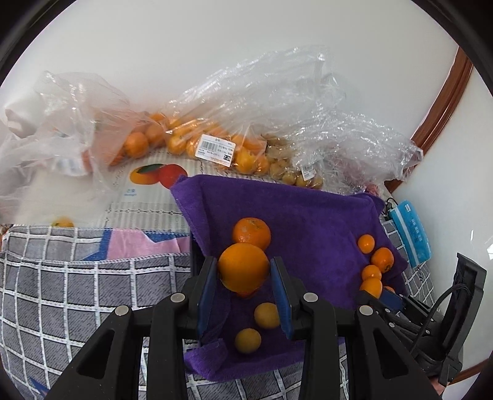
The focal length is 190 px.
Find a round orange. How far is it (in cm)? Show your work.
Position in the image: (252, 231)
Edge pixels: (234, 227), (270, 237)
Span in pixels = √((270 − 234)² + (237 − 227)²) = 37 px
True span ≈ 4.1 cm
Distance = focal length × true span ÷ span in pixels = 190 × 4.1 ÷ 37 = 21.1 cm
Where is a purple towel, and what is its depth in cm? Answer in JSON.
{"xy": [315, 228], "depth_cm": 26.7}
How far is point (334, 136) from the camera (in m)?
0.269
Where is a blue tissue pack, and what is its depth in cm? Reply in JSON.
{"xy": [404, 217], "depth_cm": 32.4}
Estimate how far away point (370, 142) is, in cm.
24.3
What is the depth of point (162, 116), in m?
0.259
